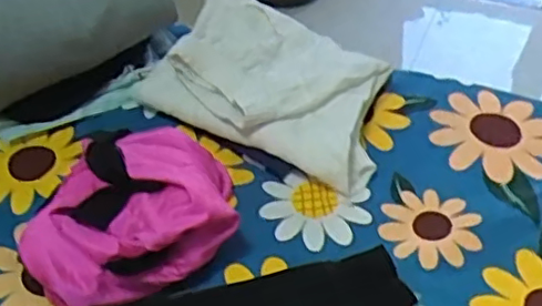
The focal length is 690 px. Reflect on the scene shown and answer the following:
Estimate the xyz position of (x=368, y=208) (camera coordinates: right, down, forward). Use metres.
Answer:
(0.111, 0.064, 0.787)

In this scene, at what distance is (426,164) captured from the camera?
83.2cm

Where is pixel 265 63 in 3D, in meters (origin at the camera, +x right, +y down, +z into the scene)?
(-0.007, -0.115, 0.883)

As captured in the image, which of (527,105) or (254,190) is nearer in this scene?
(254,190)

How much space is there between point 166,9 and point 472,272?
20.00 inches

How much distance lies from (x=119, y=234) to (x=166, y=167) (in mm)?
85

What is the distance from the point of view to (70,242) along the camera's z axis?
677 mm

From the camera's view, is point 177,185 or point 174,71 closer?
point 177,185

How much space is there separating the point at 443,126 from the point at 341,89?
145 millimetres

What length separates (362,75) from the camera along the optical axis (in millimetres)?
876

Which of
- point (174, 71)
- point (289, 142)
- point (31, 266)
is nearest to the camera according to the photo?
point (31, 266)

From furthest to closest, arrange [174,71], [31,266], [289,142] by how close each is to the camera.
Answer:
1. [174,71]
2. [289,142]
3. [31,266]

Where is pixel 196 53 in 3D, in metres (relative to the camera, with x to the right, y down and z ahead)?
(-0.095, -0.127, 0.877)

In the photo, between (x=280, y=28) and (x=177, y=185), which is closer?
(x=177, y=185)

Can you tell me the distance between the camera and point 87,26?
848 mm

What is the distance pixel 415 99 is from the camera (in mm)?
926

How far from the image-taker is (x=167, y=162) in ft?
2.42

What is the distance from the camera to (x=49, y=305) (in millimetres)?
700

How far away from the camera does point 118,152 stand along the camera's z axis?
0.78 m

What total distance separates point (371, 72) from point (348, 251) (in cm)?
26.3

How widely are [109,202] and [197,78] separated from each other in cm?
22.6

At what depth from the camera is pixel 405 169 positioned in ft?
2.71

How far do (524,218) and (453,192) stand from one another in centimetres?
8.2
